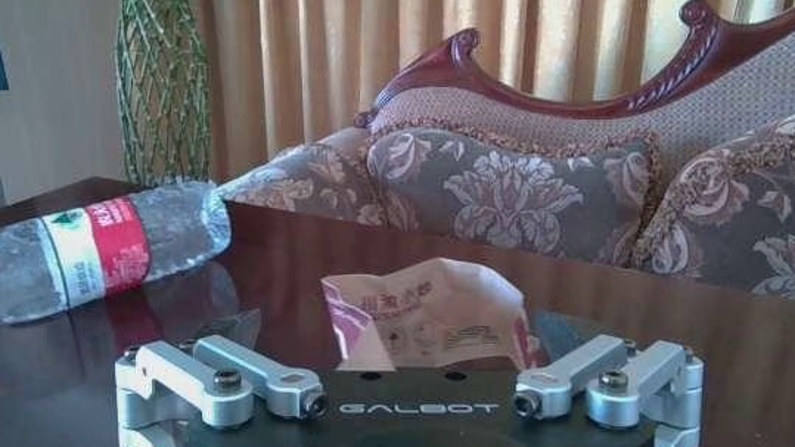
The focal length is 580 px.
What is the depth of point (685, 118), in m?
1.397
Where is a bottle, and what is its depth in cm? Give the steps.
Position in the image: (31, 269)
Edge pixels: (49, 215), (75, 306)
Span in pixels = sqrt((75 - 49)^2 + (306 - 215)^2) = 95 px
Actual span ≈ 6.3 cm
Distance = focal length * actual span / span in pixels = 580 * 6.3 / 95 = 38.5 cm
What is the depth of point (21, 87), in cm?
233.8
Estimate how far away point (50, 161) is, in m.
2.501
